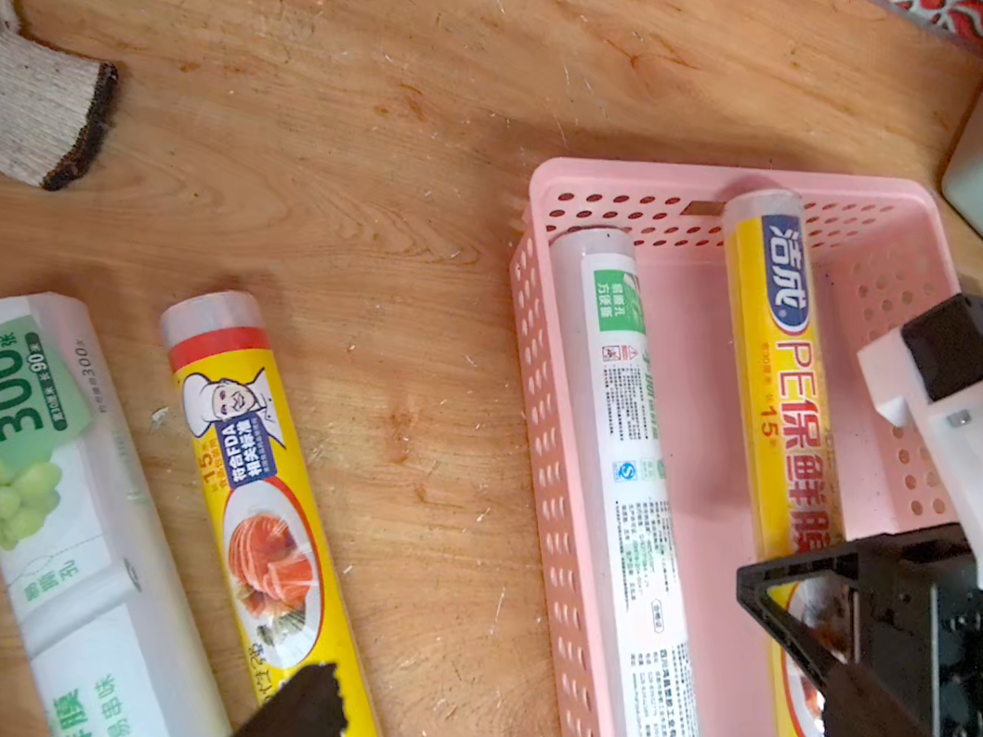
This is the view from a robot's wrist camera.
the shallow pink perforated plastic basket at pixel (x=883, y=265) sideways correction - 8 in to the right
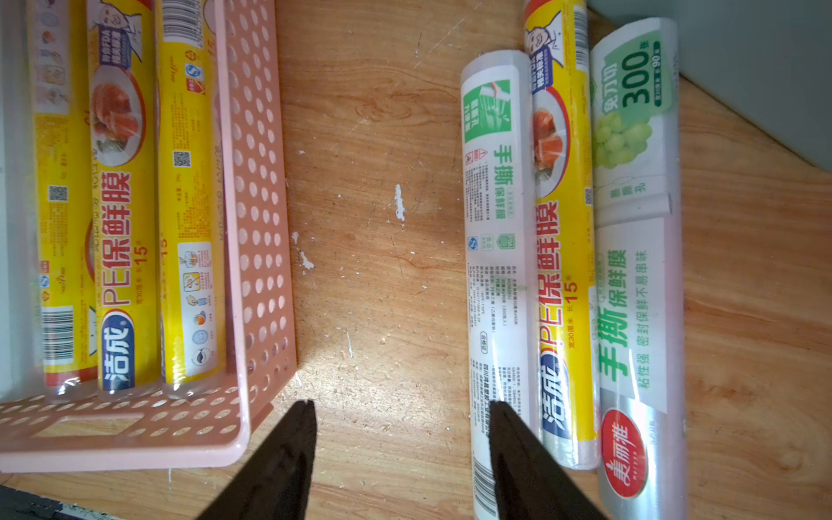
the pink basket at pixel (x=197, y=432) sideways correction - 5 in to the left
